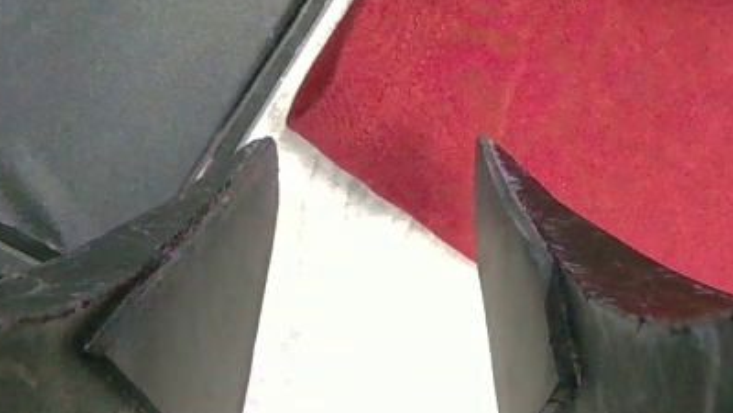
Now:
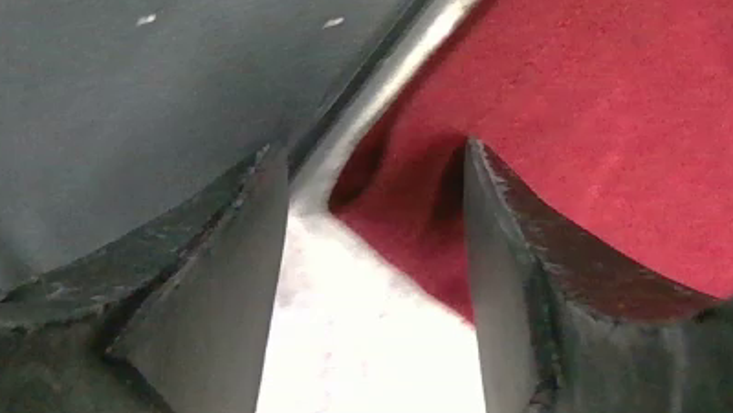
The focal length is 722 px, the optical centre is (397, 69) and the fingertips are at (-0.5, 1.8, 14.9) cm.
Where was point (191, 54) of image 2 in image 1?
out of view
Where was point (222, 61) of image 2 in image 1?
out of view
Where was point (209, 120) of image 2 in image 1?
[181, 51]
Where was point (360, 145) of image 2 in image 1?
[312, 67]
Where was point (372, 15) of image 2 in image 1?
out of view
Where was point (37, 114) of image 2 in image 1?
[33, 56]
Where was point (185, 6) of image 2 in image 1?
out of view
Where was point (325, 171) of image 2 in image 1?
[283, 91]
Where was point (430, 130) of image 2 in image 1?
[367, 51]
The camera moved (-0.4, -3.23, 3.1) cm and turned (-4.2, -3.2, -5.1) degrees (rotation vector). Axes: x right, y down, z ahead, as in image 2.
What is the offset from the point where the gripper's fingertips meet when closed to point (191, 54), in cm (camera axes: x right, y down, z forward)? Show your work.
Same point in image 1: out of view, so can't triangulate
Estimated depth ≈ 14.3 cm
Right of the camera = (x - centre x) · depth / focal length = (191 - 397) · 14.3 / 722 = -4.1 cm
Down from the camera = (y - centre y) · depth / focal length = (54 - 69) · 14.3 / 722 = -0.3 cm
Offset = (right, down, depth) - fingertips = (-4.1, -0.3, 14.3) - (-0.5, 1.8, 14.9) = (-3.6, -2.1, -0.6) cm
Between the fingers? no
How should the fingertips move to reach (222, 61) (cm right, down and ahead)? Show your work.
Same point in image 1: out of view, so can't triangulate
Estimated depth ≈ 14.4 cm
Right of the camera = (x - centre x) · depth / focal length = (222 - 397) · 14.4 / 722 = -3.5 cm
Down from the camera = (y - centre y) · depth / focal length = (61 - 69) · 14.4 / 722 = -0.2 cm
Offset = (right, down, depth) - fingertips = (-3.5, -0.2, 14.4) - (-0.5, 1.8, 14.9) = (-3.0, -2.0, -0.5) cm
Between the fingers? maybe
